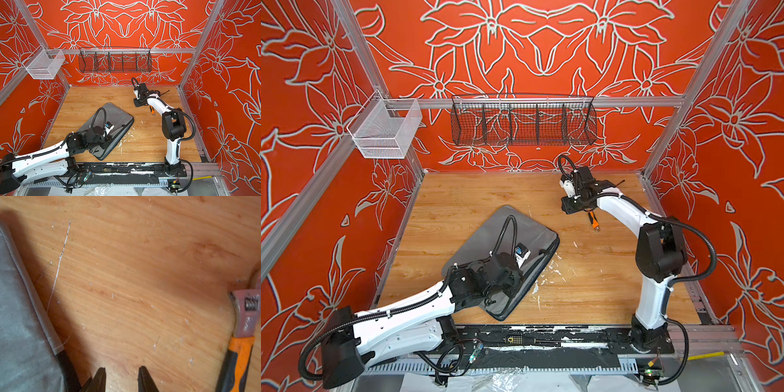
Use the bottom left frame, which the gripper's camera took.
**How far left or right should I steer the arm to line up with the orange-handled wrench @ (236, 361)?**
right: 5.6 inches

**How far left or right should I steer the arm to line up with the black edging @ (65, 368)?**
left: 3.1 inches

